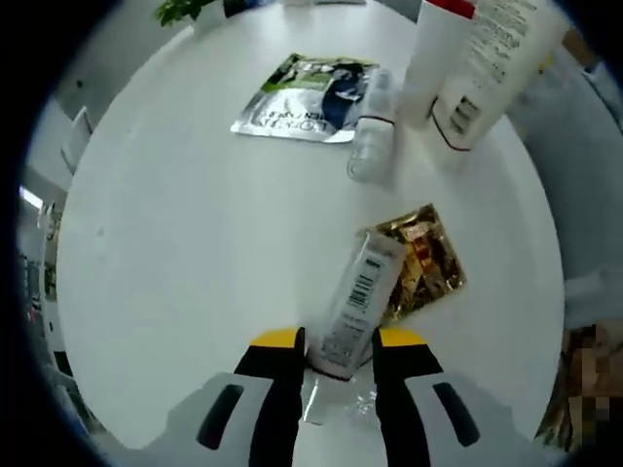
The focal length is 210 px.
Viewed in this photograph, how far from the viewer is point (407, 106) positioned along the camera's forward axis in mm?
142

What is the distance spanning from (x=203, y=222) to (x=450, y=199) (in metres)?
0.20

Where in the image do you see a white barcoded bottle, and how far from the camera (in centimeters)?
(358,292), 9.8 centimeters

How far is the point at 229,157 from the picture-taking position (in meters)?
0.16

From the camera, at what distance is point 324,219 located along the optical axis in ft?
0.46

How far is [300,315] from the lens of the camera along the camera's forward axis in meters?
0.13

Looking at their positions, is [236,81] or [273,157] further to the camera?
[236,81]

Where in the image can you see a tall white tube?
(498, 68)

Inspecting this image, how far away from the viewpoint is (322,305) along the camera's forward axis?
5.01 inches

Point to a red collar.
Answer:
(455, 7)

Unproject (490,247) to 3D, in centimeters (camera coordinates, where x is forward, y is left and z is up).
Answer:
(13.1, -12.8, -0.7)

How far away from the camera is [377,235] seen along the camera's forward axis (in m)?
0.11

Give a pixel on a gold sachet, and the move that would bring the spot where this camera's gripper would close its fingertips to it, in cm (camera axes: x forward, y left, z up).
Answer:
[425,255], offset (0.6, -6.7, 3.9)

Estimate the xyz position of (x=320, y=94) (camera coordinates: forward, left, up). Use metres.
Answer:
(0.165, 0.011, 0.141)

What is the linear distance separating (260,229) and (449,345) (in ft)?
0.53

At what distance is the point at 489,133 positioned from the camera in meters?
0.16

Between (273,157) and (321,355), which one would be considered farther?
(273,157)

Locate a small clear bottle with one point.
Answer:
(373, 126)

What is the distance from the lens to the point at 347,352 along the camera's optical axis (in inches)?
3.67

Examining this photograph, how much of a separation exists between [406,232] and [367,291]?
0.190 feet

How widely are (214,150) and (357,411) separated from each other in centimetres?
24.9

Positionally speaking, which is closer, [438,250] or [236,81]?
[438,250]
